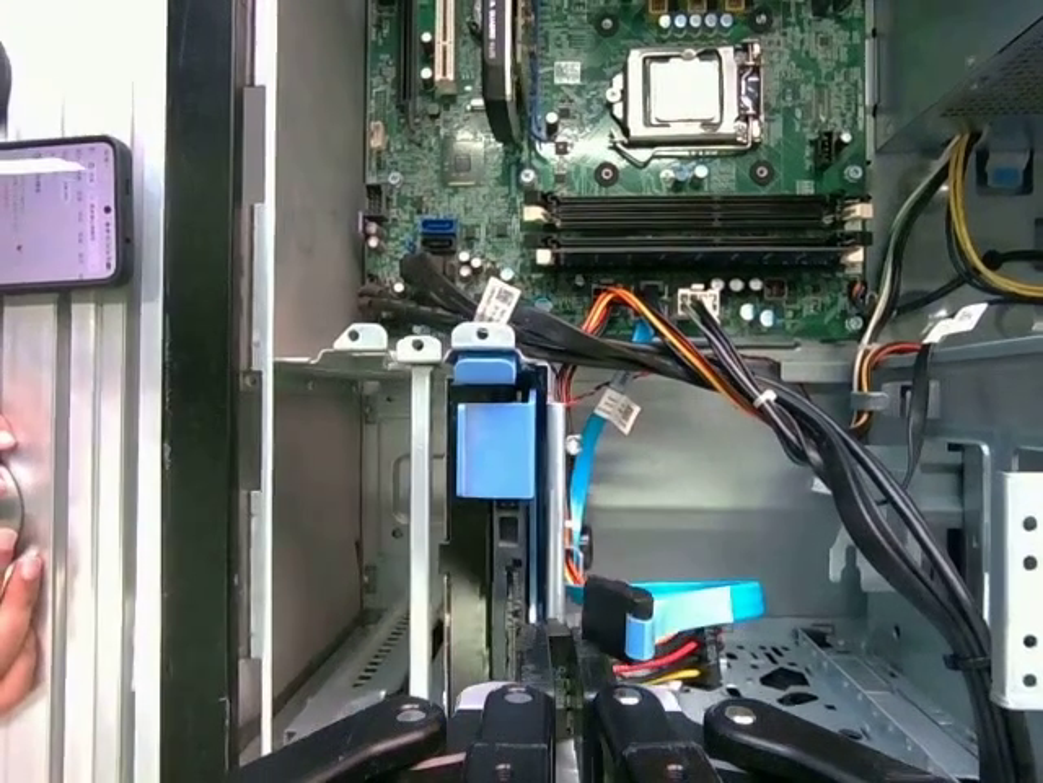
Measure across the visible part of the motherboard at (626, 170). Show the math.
True size ≈ 24.4 cm
Edges: (367, 170), (867, 170)
Size in pixels = 867 − 367 = 500 px
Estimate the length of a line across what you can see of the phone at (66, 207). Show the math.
True size ≈ 7.8 cm
Edges: (66, 139), (66, 287)
Size in pixels = 287 − 139 = 148 px
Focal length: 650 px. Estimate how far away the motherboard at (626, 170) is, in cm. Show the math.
Distance = focal length × true size / size in pixels = 650 × 24.4 / 500 = 31.7 cm
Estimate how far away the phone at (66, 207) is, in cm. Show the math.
Distance = focal length × true size / size in pixels = 650 × 7.8 / 148 = 34.3 cm
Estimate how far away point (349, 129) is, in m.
0.302
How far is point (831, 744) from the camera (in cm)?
10.0
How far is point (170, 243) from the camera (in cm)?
16.5
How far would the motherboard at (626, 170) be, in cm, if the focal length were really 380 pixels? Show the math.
Distance = focal length × true size / size in pixels = 380 × 24.4 / 500 = 18.5 cm
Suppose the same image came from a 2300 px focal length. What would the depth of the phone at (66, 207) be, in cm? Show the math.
Distance = focal length × true size / size in pixels = 2300 × 7.8 / 148 = 121.2 cm
